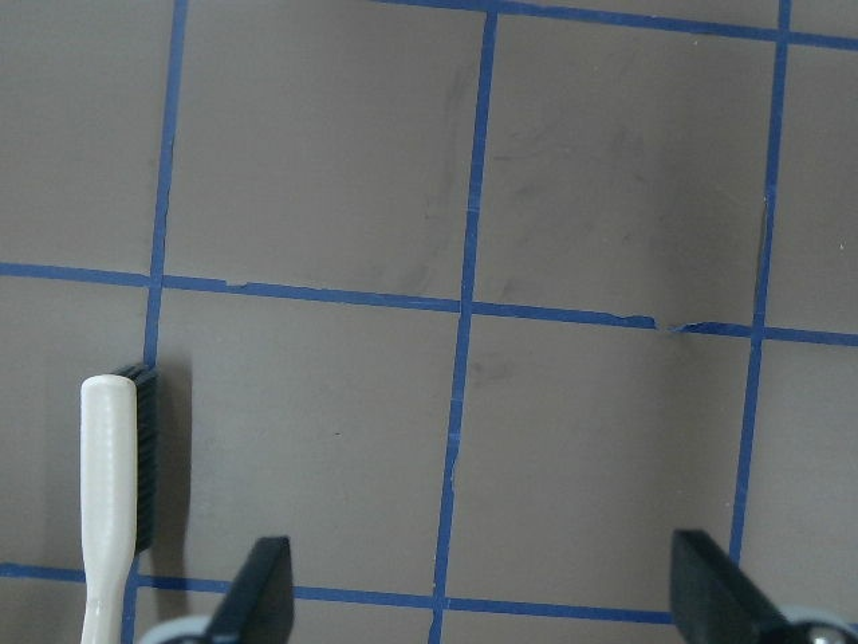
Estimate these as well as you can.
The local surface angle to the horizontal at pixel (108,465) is 6°.
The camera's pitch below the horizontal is 88°.
